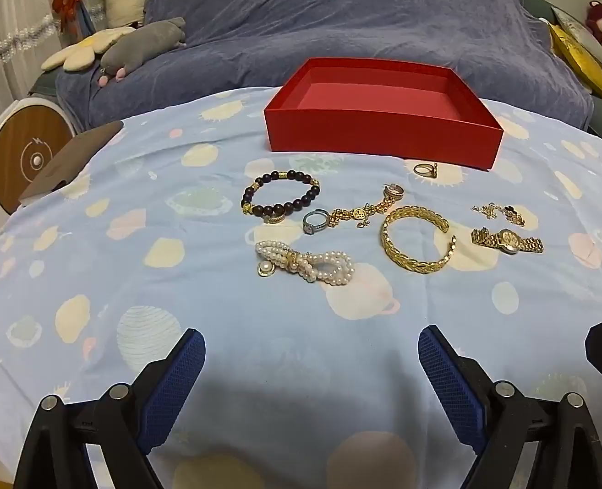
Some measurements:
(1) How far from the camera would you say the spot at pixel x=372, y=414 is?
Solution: ~4.8 in
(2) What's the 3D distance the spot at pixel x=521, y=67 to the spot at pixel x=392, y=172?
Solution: ~39.7 in
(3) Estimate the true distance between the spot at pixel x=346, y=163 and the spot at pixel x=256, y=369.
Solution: ~7.8 in
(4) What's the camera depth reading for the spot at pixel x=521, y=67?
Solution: ~25.4 in
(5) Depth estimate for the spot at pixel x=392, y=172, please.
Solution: ~9.8 in
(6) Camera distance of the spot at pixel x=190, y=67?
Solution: ~30.3 in
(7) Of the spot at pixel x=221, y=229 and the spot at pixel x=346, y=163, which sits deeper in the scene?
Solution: The spot at pixel x=346, y=163
